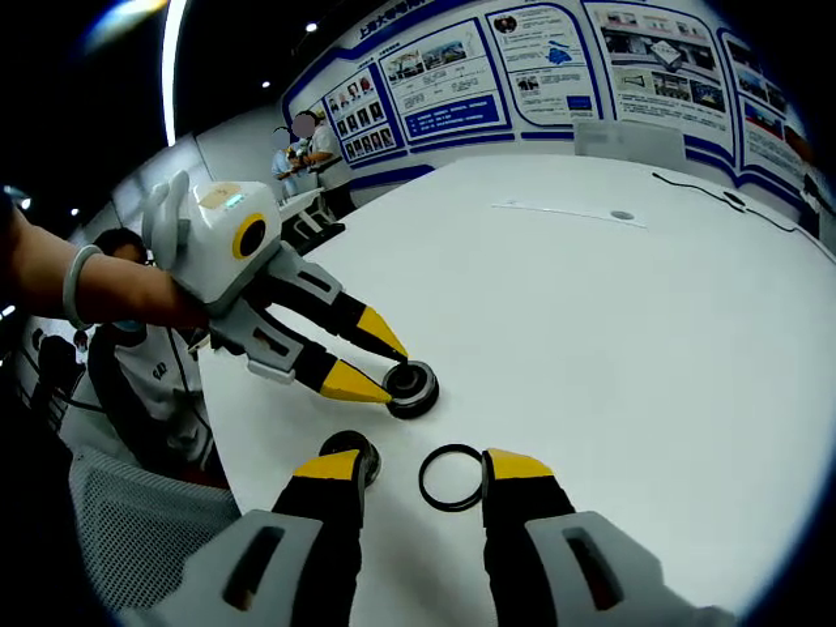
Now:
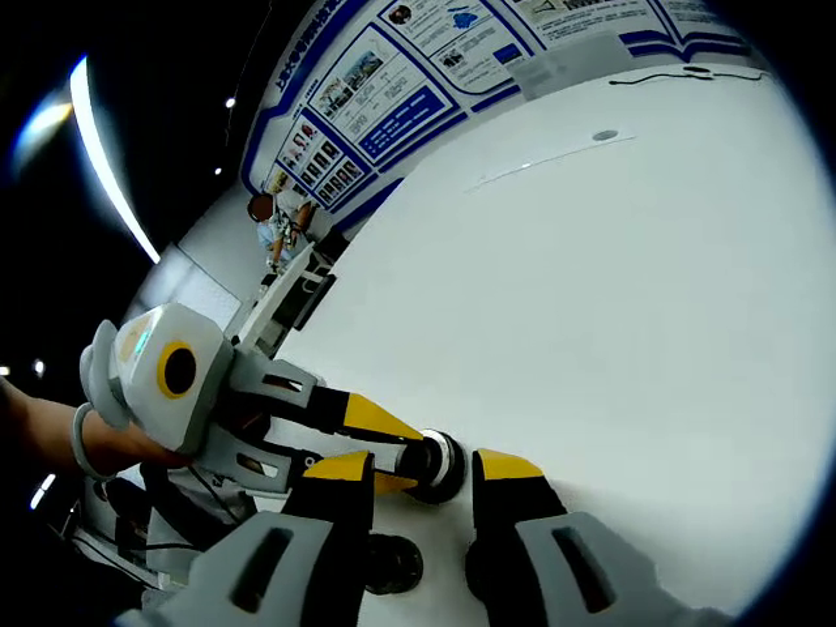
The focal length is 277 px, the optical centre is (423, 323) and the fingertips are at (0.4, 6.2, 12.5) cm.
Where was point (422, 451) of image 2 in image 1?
[410, 373]
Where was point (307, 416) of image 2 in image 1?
[326, 313]
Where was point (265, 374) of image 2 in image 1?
[301, 270]
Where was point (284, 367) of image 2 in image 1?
[317, 270]
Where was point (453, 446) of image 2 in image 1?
[435, 382]
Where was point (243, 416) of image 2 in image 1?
[269, 299]
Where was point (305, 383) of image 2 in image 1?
[333, 287]
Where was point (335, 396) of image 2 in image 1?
[354, 304]
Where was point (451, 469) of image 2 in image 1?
[426, 397]
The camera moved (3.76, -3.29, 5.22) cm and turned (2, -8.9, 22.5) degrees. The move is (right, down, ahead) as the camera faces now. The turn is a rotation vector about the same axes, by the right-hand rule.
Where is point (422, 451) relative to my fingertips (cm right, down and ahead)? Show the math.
In image 1: (410, 373)
Lens distortion: too large to triangulate
Depth: about 14.5 cm
Right of the camera: about 0.0 cm
Down from the camera: about 7.2 cm
From the fingertips = (right, down, depth) - fingertips = (0.0, 7.2, 14.5) - (0.4, 6.2, 12.5) = (-0.4, 1.0, 2.0) cm
If I closed now, would that point be between the fingertips? no
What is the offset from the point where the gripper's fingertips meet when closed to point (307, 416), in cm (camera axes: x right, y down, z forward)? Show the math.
In image 1: (326, 313)
Lens distortion: too large to triangulate
Depth: about 14.0 cm
Right of the camera: about -6.5 cm
Down from the camera: about 5.2 cm
From the fingertips = (right, down, depth) - fingertips = (-6.5, 5.2, 14.0) - (0.4, 6.2, 12.5) = (-6.9, -1.0, 1.5) cm
If I closed now, would that point be between the fingertips? no
